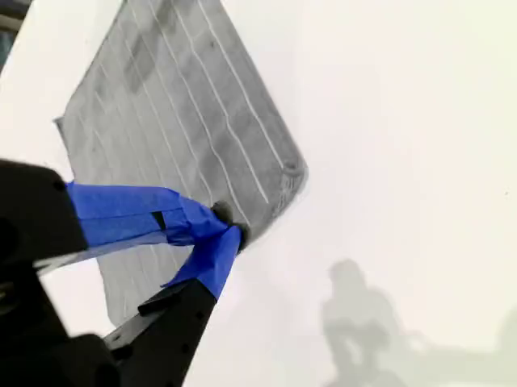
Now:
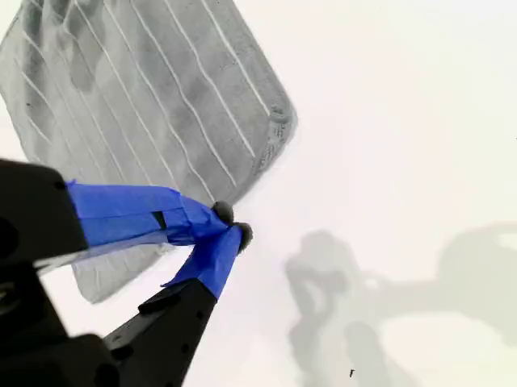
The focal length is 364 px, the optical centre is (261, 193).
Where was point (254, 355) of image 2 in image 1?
out of view
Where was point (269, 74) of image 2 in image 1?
[284, 134]
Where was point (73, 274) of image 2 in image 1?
[105, 301]
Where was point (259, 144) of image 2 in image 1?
[273, 193]
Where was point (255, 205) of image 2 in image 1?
[265, 246]
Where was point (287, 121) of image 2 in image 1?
[298, 175]
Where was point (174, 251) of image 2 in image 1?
hidden
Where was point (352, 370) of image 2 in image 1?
out of view
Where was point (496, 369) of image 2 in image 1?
out of view
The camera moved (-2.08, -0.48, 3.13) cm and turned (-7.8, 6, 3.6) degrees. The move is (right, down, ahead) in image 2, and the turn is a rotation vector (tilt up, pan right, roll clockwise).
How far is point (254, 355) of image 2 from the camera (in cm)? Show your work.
Match in image 1: out of view, so can't triangulate
Depth by eye: about 26.0 cm
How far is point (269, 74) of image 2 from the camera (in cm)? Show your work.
Match in image 1: (284, 134)
Lens distortion: small
Without the rotation = (284, 134) rotated by (7.8, -6, -3.6) degrees = (240, 82)
Parallax in x = 240 - 269 = -29 px
Pixels from centre = 240 - 261 = -21 px
Depth = (focal length * move right - pixels from centre * move ahead) / parallax = (364 * (-2.08) - (-21) * 3.13) / (-29) = (-757.12 - (-65.73)) / (-29) = -691.39 / (-29) = 23.8 cm
